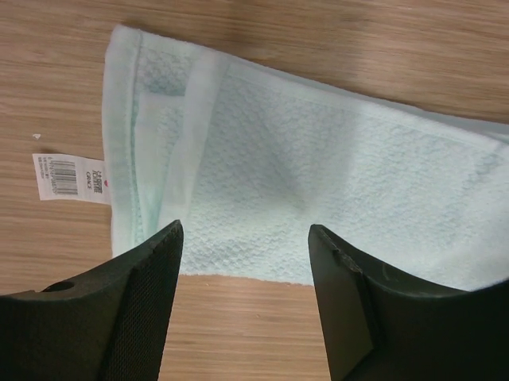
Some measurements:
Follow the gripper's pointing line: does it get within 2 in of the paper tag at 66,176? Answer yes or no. No
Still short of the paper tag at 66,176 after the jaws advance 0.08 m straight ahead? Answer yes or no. No
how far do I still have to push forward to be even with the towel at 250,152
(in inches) 1.4 in
